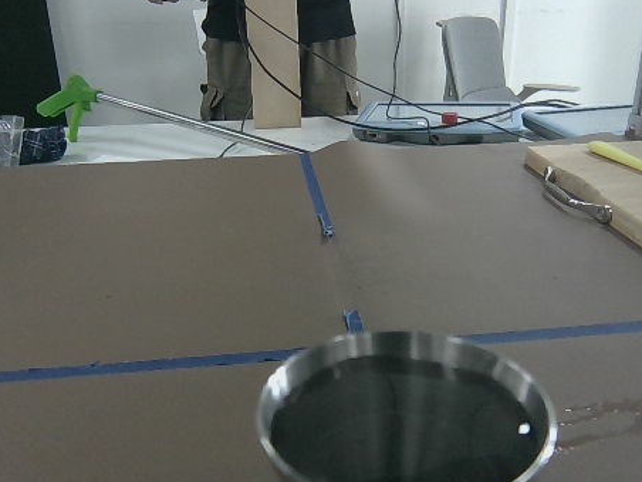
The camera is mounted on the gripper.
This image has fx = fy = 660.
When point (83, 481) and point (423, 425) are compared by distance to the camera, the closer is point (423, 425).
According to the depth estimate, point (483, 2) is 253.2 centimetres from the camera.
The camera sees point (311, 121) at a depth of 134.9 centimetres.
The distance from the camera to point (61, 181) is 64.2 centimetres.
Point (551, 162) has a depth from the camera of 59.6 centimetres.
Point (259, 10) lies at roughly 121.8 centimetres from the camera.
